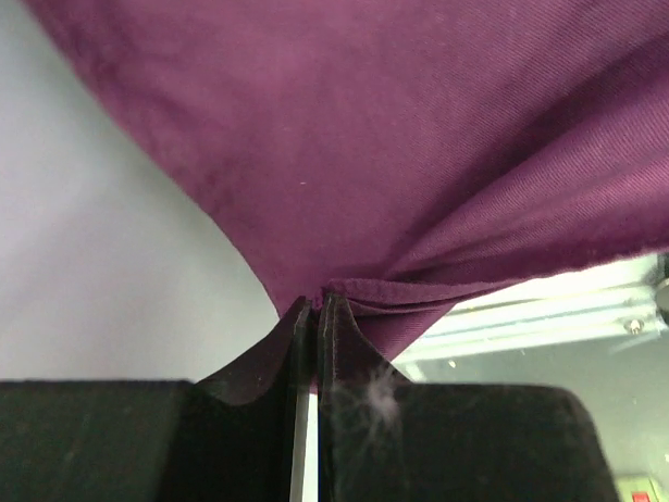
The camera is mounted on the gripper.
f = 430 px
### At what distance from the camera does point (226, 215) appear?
Its depth is about 8.3 in.

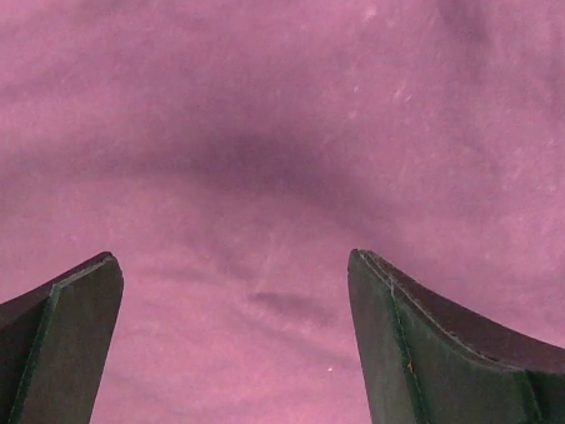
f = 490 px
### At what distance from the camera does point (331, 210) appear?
Its depth is about 7.0 in.

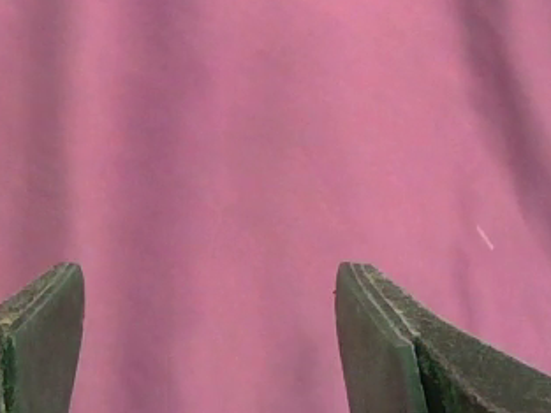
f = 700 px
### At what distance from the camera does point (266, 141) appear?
Its depth is about 10.4 in.

